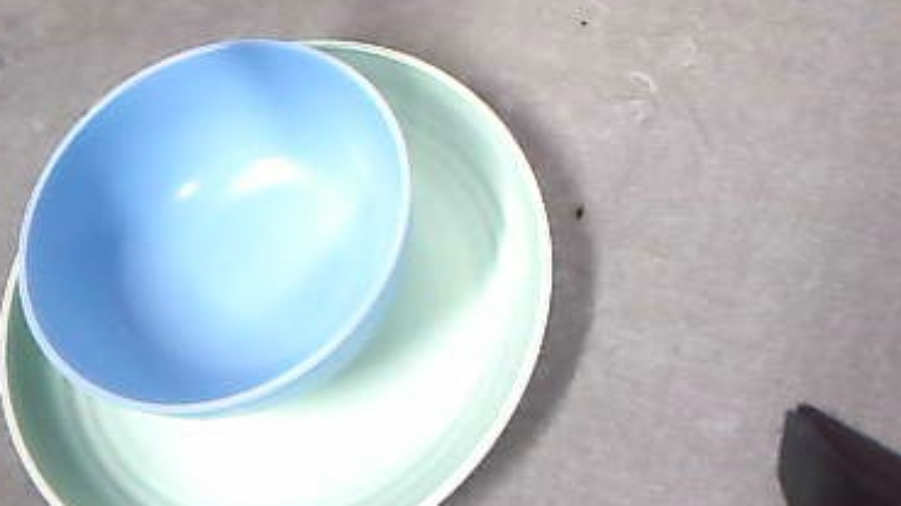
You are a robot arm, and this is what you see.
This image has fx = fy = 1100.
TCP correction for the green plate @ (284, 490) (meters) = left by 0.03 / down by 0.16
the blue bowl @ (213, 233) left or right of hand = left
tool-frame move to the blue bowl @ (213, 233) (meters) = left by 0.06 / down by 0.10 / forward by 0.28
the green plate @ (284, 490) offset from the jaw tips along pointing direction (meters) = 0.20
